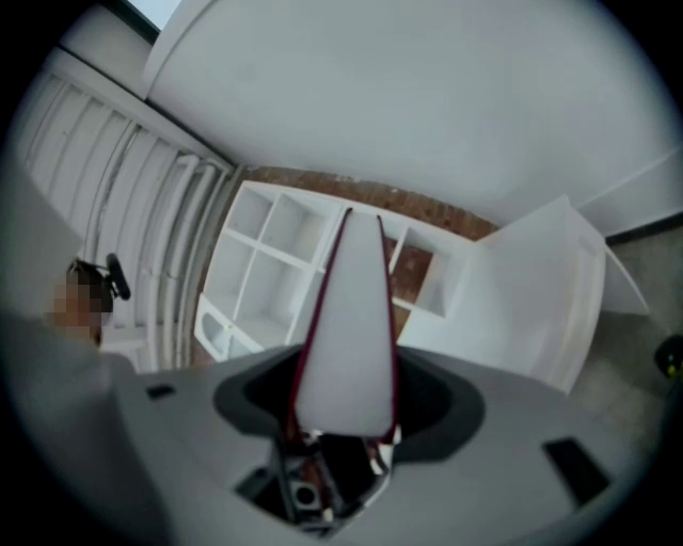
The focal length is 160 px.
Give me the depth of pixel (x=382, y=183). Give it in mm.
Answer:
871
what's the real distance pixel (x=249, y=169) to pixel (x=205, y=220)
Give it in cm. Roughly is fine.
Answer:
58
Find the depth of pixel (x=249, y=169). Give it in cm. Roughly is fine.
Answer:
116
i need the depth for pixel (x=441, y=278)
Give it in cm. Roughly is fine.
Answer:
66
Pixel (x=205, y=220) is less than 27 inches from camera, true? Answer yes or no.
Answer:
no
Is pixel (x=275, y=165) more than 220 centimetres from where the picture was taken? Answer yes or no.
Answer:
no
